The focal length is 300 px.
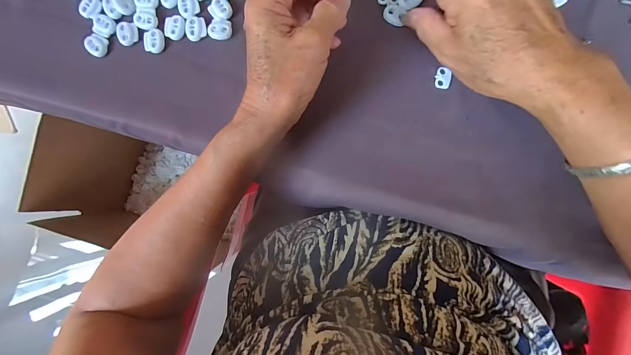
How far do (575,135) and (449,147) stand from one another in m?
0.09

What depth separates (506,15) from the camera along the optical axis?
18.6 centimetres

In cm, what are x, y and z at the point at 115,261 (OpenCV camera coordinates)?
(-16.1, 6.8, 24.1)

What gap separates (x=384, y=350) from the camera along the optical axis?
179mm

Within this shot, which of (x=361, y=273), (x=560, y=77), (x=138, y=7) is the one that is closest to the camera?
(x=560, y=77)

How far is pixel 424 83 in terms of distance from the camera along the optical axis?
0.27 metres

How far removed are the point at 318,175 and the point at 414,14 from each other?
0.505ft

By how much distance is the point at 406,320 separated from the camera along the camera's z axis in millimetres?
214

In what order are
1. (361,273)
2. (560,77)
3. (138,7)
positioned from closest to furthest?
(560,77) → (361,273) → (138,7)

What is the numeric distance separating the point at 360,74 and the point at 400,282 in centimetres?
18.1

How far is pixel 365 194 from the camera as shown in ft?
0.90

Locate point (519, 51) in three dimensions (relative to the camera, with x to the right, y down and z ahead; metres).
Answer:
(0.126, -0.078, 0.188)

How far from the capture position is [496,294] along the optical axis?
0.840ft

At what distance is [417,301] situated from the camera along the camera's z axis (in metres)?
0.23

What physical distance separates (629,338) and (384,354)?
10.20 inches

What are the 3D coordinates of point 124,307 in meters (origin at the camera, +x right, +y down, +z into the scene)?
(-0.148, 0.101, 0.233)

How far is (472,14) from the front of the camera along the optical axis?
193 millimetres

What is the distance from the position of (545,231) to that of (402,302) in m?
0.14

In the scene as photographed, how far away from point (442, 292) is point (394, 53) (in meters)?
0.21

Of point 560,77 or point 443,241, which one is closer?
point 560,77

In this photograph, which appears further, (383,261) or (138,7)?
(138,7)

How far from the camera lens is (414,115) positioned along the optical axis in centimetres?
27.0

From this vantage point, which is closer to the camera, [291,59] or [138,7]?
[291,59]
